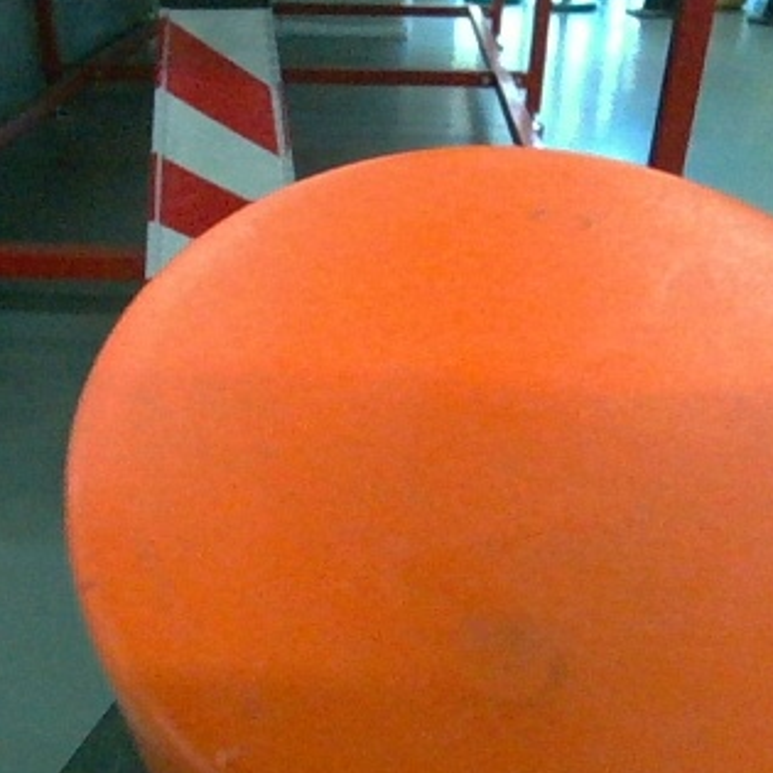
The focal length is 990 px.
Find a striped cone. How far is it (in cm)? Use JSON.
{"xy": [219, 131], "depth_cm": 98.2}
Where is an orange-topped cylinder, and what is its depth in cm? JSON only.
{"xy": [558, 553], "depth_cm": 7.4}
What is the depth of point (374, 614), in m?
0.072
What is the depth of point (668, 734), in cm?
6.6
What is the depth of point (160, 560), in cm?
7.6
